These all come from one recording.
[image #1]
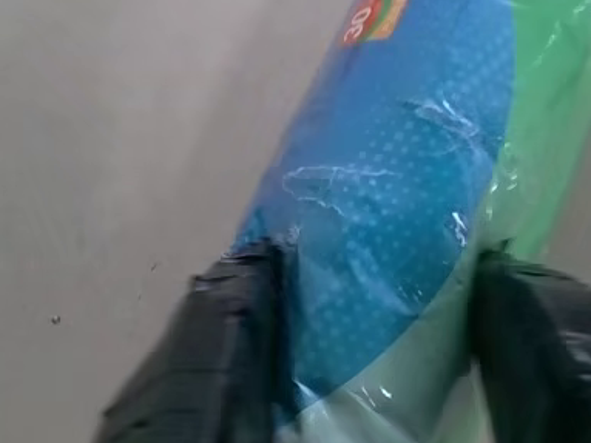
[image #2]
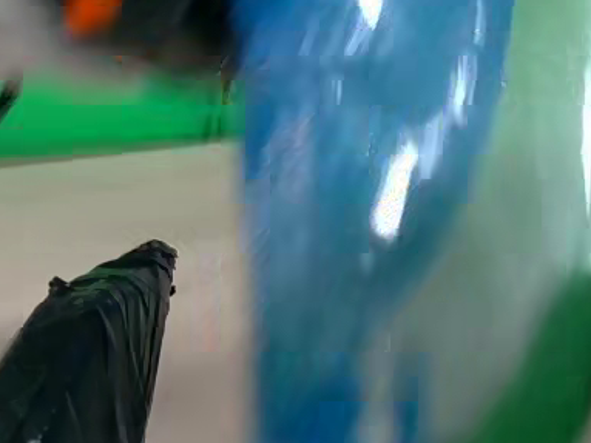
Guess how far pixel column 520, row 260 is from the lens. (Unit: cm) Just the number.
8
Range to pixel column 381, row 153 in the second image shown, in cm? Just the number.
7
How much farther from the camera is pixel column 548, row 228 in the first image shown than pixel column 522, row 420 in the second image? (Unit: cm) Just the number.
3
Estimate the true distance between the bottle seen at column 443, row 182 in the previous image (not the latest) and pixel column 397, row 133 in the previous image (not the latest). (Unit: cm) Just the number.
1
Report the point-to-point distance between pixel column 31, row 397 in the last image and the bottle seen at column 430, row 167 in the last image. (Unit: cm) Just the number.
5
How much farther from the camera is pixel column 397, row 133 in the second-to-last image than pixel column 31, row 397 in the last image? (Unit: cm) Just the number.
3
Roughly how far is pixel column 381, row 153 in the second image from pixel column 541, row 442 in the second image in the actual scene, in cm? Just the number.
4
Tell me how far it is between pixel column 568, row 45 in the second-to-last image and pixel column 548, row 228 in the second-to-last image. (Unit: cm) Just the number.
3
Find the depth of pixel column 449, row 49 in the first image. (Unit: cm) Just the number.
9
